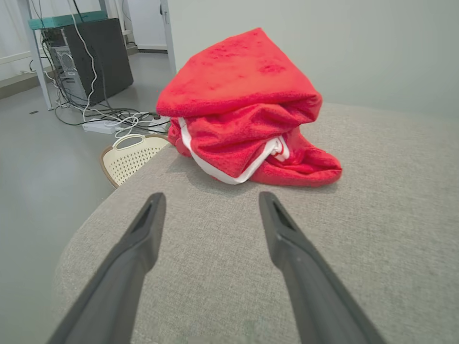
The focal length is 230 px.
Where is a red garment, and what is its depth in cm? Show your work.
Location: (239, 98)
Edge pixels: (190, 58), (310, 186)
Span in the image = √((310 − 190)² + (186 − 58)²) = 175 px
Real span ≈ 19.0 cm
Distance = focal length × real span / span in the image = 230 × 19.0 / 175 = 25.0 cm
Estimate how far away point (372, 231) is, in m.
0.196
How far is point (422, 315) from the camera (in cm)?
14.8
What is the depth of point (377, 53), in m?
0.587
